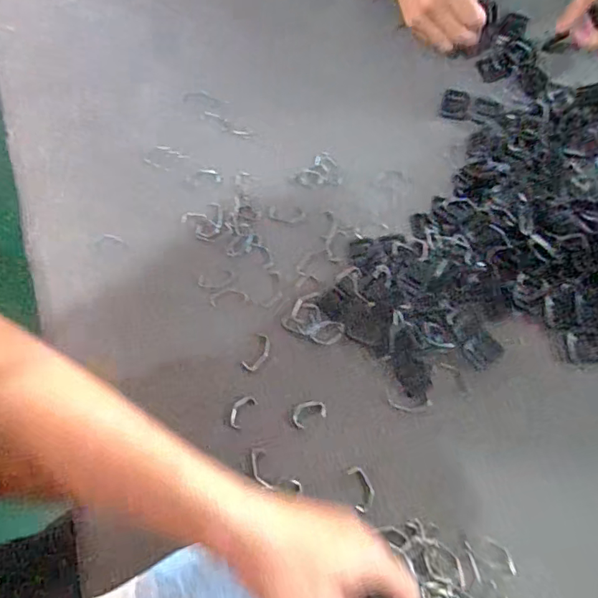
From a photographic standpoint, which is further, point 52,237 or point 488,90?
point 488,90

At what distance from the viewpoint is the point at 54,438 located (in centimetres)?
23.3

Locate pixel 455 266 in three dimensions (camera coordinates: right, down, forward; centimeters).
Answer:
(15.6, -3.2, 49.5)

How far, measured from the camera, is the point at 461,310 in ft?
1.589

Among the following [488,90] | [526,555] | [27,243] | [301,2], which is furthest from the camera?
[301,2]

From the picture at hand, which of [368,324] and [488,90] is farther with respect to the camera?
[488,90]

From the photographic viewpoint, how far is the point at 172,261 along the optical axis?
1.701 ft

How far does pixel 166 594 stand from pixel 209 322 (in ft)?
0.771

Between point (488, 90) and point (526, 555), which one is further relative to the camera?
point (488, 90)

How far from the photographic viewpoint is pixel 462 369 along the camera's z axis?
0.470 metres

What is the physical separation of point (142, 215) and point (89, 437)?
1.114 feet

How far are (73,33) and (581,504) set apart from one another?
785mm

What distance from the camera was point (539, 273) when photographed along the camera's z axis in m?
0.488

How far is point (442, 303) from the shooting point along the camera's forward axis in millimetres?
484

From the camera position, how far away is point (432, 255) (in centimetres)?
50.0

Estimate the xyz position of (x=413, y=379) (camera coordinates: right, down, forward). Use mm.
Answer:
(109, 76, 467)

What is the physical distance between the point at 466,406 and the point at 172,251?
33.2cm

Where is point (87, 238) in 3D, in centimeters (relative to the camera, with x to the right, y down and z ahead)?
(-22.3, -6.3, 52.1)

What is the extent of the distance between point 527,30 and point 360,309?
0.409 m

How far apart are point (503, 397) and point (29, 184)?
0.534 meters

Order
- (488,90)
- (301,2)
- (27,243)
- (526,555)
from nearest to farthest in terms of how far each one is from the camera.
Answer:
(526,555) → (27,243) → (488,90) → (301,2)

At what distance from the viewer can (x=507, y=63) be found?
58.3 centimetres

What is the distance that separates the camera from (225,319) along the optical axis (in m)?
0.496
